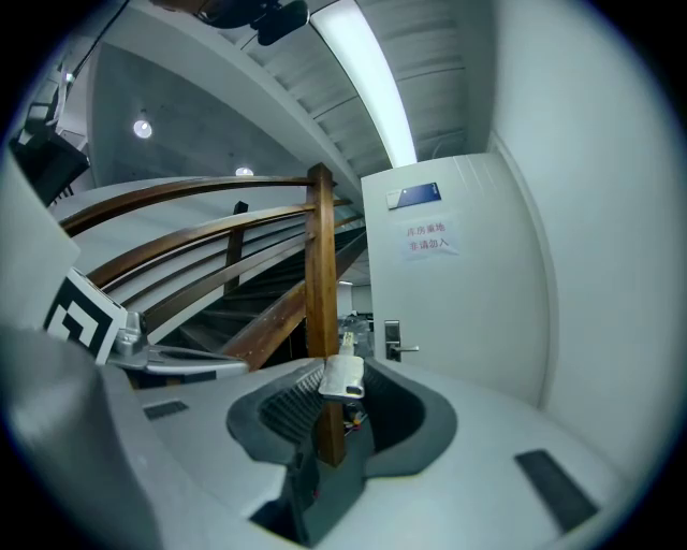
distance from camera to the key located at column 344, row 377?
95 millimetres.

How do pixel column 200, row 245 and pixel column 380, row 414 compare, which is closer to the camera?
Pixel column 380, row 414.

Is pixel column 262, row 361 located more distant from the camera compared to pixel column 485, row 283?
Yes.

The lock located at column 394, row 338 is how far from the camera?
720 millimetres.

